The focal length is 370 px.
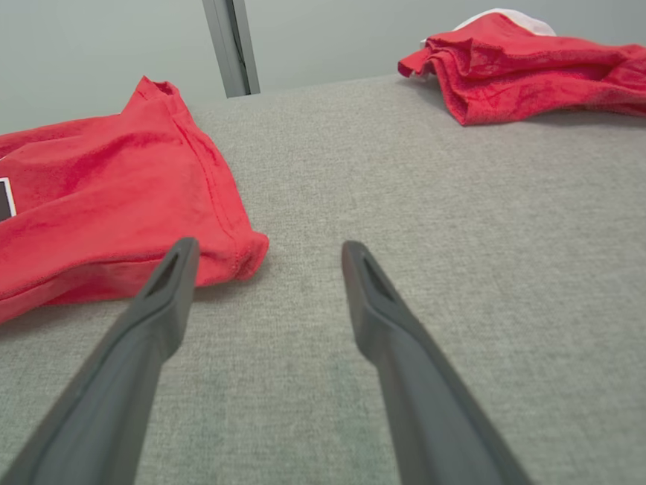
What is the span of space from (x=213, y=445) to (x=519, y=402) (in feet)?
0.335

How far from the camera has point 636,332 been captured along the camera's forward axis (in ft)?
0.467

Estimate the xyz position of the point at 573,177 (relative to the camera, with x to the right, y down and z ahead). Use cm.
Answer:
(13.2, -3.5, 20.8)

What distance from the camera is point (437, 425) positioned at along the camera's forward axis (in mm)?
65

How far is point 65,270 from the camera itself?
0.136 m

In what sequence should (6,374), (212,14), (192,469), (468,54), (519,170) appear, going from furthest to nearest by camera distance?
(212,14), (468,54), (519,170), (6,374), (192,469)

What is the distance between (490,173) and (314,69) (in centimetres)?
48.3

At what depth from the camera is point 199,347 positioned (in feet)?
0.468

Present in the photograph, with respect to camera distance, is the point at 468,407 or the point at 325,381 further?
the point at 325,381

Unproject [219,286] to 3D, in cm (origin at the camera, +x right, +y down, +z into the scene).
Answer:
(-4.8, 2.0, 16.3)

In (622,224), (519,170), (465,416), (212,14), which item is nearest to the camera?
(465,416)

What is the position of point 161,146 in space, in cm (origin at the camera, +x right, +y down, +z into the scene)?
(-10.7, -6.4, 22.8)

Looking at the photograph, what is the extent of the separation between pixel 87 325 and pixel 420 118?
244mm

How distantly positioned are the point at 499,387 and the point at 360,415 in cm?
4.8

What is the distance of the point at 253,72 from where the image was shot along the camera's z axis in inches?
23.81

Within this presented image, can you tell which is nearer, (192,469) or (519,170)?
(192,469)

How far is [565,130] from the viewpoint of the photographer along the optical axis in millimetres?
243

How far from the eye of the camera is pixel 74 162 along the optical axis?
20.9 centimetres

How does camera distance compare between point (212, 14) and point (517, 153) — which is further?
point (212, 14)

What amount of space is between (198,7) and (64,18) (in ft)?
0.731

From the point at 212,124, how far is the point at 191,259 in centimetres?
23.4

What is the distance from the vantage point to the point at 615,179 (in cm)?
20.5

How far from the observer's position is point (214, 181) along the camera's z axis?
196mm
